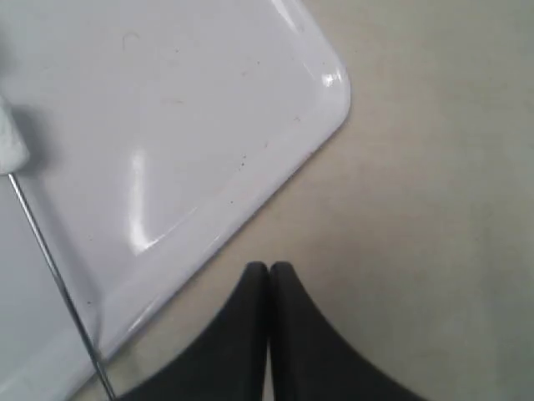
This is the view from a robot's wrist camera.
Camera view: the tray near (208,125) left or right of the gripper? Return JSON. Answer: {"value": "left"}
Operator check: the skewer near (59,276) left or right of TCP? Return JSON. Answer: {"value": "left"}
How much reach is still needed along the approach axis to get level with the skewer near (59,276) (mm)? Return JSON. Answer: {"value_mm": 38}
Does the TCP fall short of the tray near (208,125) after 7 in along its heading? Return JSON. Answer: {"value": false}
